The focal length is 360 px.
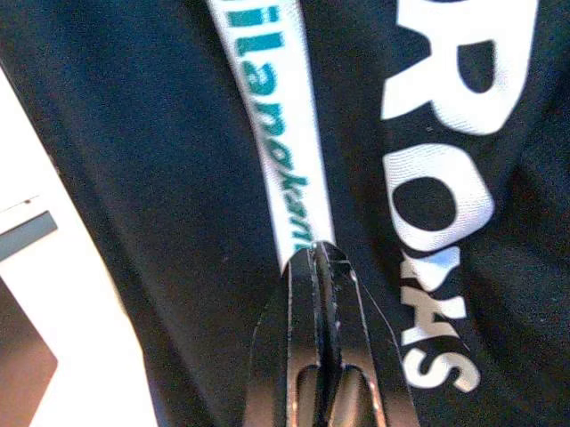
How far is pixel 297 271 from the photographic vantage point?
0.294 ft

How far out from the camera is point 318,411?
0.07m

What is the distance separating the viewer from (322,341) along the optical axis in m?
0.07

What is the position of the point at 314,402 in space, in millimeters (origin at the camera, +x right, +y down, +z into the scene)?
(5, 34, 64)

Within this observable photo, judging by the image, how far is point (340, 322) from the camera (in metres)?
0.07

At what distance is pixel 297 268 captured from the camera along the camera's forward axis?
0.09m

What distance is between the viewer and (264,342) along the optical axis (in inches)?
2.91

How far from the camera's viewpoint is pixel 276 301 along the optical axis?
0.09 m

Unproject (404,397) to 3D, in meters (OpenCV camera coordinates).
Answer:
(0.020, 0.033, 0.063)

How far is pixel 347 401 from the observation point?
0.07m

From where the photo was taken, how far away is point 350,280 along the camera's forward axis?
83 mm

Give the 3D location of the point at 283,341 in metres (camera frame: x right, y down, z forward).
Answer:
(-0.001, 0.025, 0.069)
